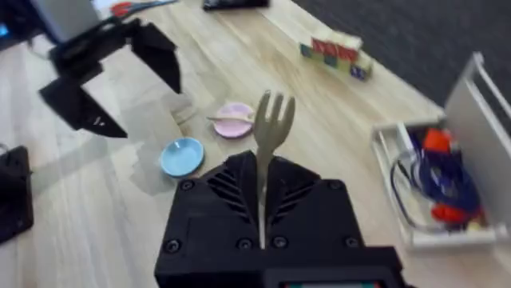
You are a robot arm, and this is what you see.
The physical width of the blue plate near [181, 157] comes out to 78 millimetres.
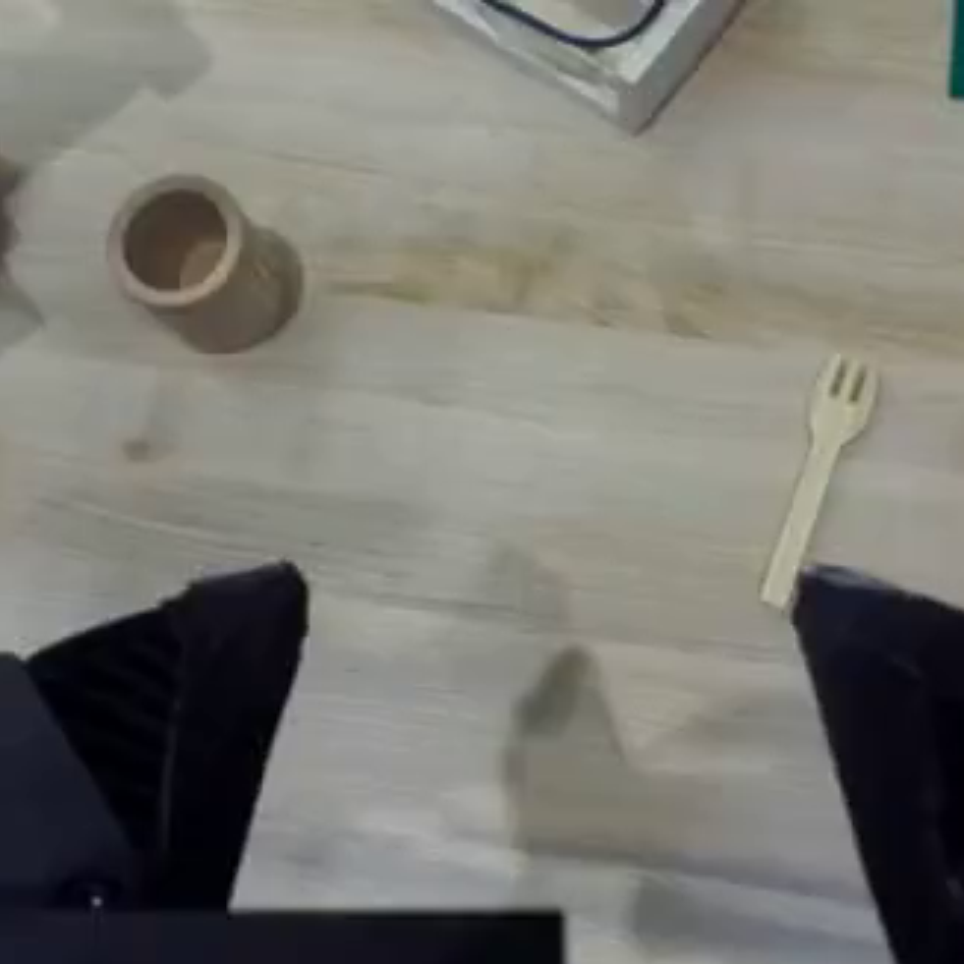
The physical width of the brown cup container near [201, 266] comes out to 54 millimetres.
